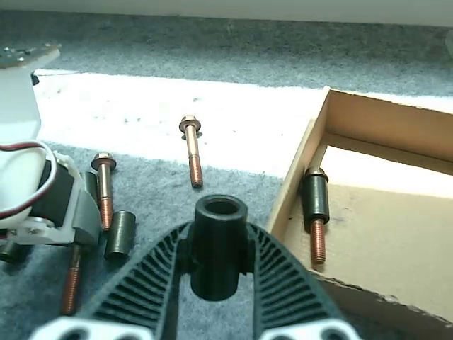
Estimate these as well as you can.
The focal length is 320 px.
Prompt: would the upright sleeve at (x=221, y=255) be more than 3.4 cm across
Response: no

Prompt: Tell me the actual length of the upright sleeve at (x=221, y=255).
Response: It's about 3.8 cm long.

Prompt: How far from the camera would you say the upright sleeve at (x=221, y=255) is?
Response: Maybe 10.7 cm.

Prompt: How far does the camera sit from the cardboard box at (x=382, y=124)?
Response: The depth is 26.5 cm.

